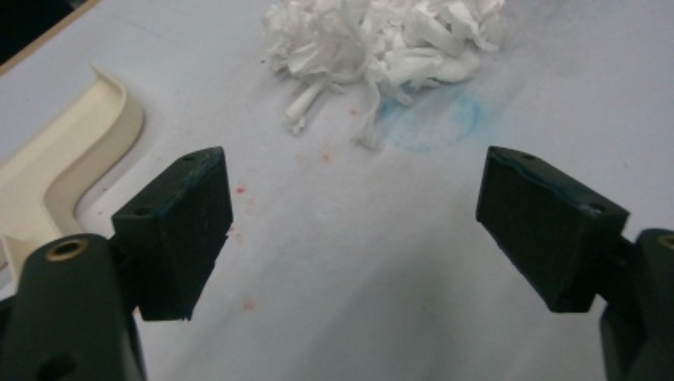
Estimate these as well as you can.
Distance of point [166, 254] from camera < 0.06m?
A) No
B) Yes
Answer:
A
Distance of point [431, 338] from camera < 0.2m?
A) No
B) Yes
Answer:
B
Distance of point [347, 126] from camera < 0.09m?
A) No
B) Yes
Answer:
A
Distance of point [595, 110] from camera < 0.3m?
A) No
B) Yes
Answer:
B
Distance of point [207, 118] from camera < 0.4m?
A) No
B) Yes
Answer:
B
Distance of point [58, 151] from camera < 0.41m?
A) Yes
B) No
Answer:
A
